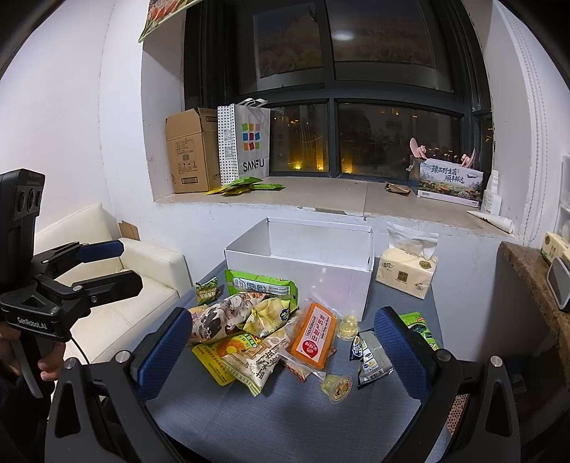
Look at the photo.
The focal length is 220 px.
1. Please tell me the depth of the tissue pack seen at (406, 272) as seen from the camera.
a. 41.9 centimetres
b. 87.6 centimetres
a. 41.9 centimetres
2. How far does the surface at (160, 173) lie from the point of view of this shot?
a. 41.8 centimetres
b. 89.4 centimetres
b. 89.4 centimetres
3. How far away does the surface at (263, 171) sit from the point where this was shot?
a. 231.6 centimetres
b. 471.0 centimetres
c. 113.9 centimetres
c. 113.9 centimetres
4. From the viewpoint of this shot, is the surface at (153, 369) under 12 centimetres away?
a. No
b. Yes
b. Yes
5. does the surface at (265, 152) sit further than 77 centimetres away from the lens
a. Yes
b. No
a. Yes
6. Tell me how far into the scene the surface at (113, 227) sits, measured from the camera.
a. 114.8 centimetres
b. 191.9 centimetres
a. 114.8 centimetres
